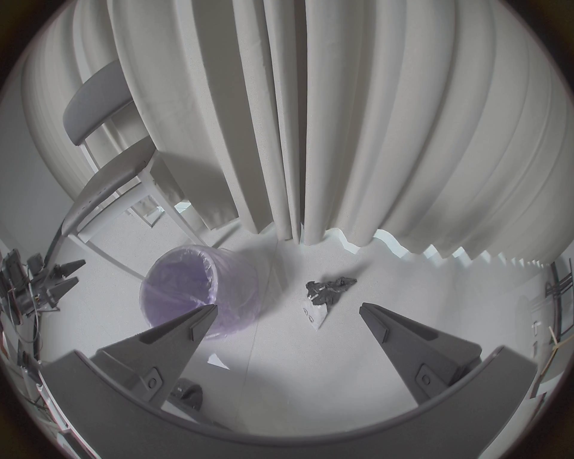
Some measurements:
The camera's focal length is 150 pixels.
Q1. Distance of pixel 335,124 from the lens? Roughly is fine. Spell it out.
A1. two hundred forty-five millimetres

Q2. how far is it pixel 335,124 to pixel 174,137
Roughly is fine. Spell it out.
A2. four hundred twenty-five millimetres

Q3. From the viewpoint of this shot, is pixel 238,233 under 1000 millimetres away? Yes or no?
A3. yes

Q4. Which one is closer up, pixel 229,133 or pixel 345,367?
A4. pixel 229,133

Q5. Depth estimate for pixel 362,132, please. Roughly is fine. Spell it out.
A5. three hundred five millimetres

